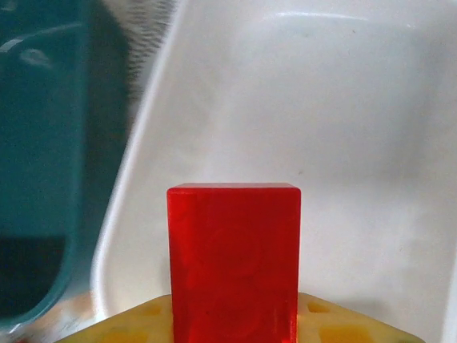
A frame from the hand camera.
<question>in my own camera frame should I move up or down so I'm pointing straight at the red brick at pixel column 234, row 280
1: up
2: down</question>
<answer>1: up</answer>
<question>How much distance separates the camera from the red brick at pixel column 234, row 280?
1: 7.4 centimeters
2: 3.6 centimeters</question>
<answer>1: 7.4 centimeters</answer>
